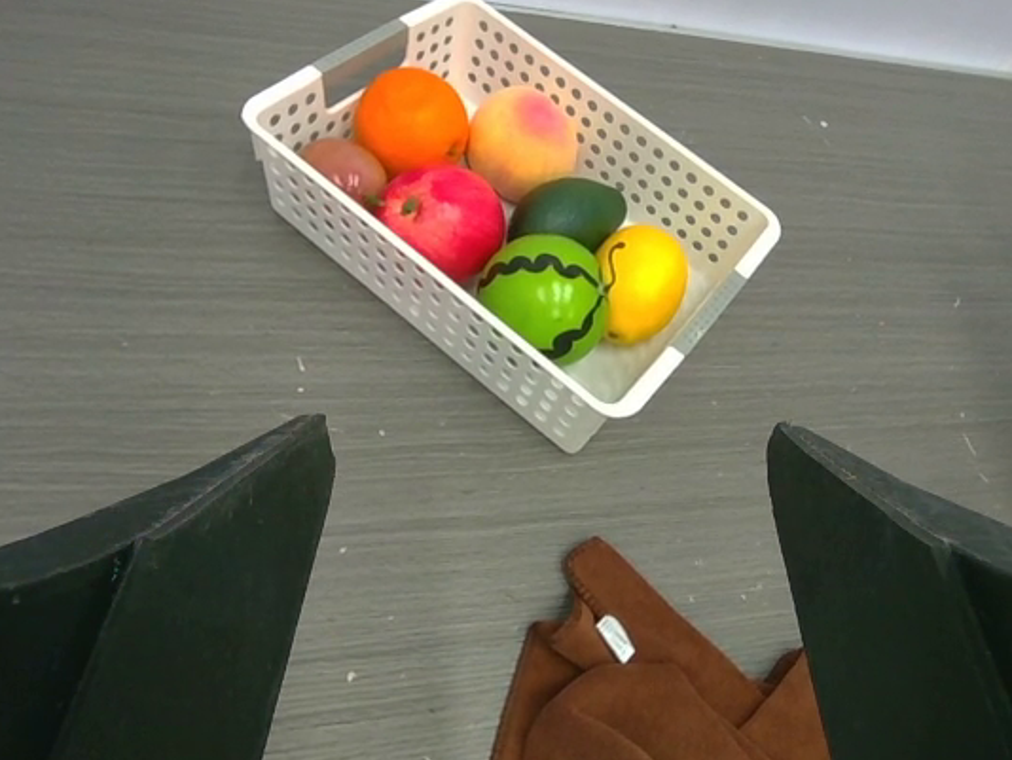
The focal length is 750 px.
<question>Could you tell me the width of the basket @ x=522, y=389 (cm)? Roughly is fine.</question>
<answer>30cm.</answer>
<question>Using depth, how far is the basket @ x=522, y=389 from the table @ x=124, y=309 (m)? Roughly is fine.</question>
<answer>0.25m.</answer>
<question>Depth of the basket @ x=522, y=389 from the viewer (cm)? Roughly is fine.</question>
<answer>44cm.</answer>
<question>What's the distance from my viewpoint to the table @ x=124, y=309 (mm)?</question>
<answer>444mm.</answer>
